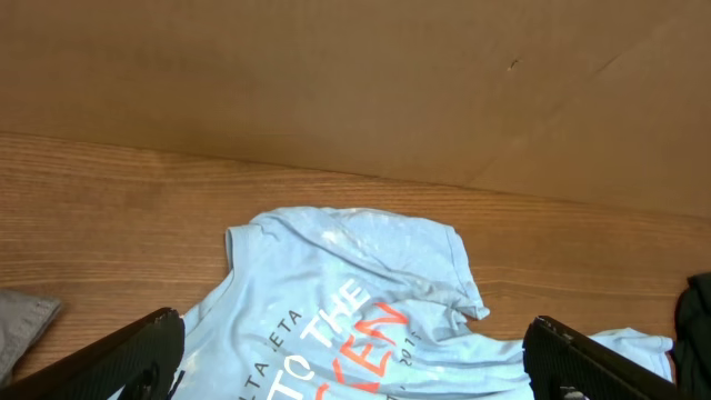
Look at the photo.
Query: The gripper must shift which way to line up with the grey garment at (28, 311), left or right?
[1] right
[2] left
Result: 2
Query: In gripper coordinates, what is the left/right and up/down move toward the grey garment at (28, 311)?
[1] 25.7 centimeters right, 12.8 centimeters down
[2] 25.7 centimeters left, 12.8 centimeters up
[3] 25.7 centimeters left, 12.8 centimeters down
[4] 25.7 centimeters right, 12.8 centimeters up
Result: 3
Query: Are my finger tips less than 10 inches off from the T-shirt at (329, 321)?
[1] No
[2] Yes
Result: 1
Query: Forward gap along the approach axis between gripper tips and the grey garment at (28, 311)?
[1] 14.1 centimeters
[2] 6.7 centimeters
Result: 1
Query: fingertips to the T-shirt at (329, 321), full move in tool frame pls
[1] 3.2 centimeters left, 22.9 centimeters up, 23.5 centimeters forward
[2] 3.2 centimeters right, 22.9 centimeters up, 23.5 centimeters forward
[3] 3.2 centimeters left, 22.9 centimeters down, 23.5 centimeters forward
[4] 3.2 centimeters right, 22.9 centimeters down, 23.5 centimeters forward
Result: 3
